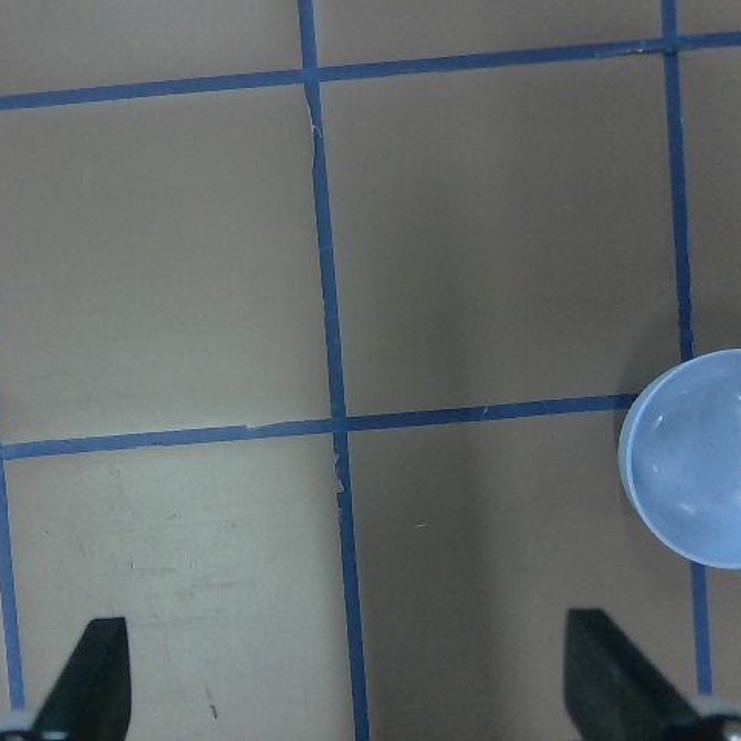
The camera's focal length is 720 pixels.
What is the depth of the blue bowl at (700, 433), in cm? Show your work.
Physical size ≈ 12.4 cm
Edge pixels: (697, 358), (697, 561)
Size in pixels = 561 - 358 = 203 px
Distance = focal length · physical size / size in pixels = 720 · 12.4 / 203 = 44.0 cm
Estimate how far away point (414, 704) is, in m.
0.50
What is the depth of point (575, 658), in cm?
13.9
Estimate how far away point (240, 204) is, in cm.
48.9
